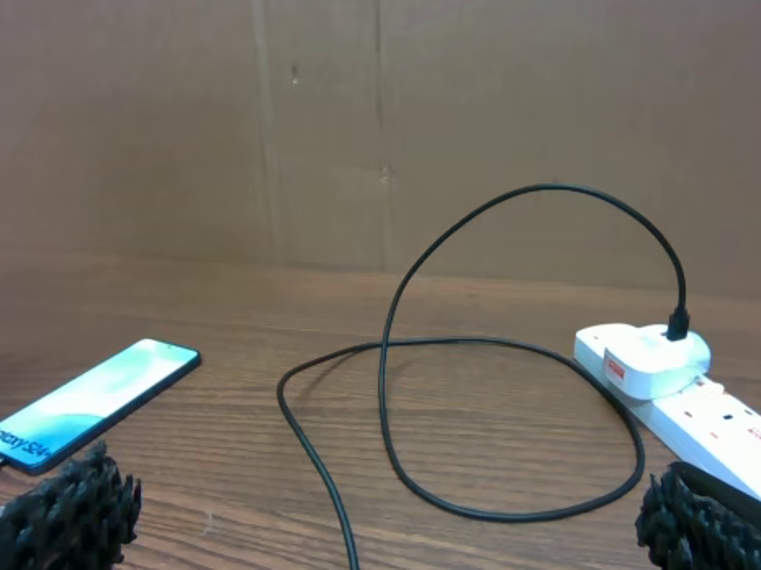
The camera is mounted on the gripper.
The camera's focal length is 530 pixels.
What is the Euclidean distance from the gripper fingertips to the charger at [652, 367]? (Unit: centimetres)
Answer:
Measured from the fingertips, the charger at [652, 367] is 32.2 centimetres away.
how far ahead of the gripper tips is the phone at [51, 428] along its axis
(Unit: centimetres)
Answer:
The along-axis distance from the fingertips to the phone at [51, 428] works out to 23.6 centimetres.
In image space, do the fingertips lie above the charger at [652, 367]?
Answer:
No.
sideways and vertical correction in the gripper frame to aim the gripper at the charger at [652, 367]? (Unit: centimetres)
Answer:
The sideways and vertical offset from the gripper's axis to the charger at [652, 367] is 17.2 centimetres to the right and 12.8 centimetres down.
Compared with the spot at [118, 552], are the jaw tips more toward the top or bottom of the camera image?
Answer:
The jaw tips are closer to the top edge than the spot at [118, 552].
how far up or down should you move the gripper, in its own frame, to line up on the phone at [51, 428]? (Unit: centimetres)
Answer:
The up/down offset of the phone at [51, 428] from the tool axis, in the gripper's frame, is 18.0 centimetres down.
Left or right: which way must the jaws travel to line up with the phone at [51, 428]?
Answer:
With the gripper as reference, the phone at [51, 428] sits to the left.
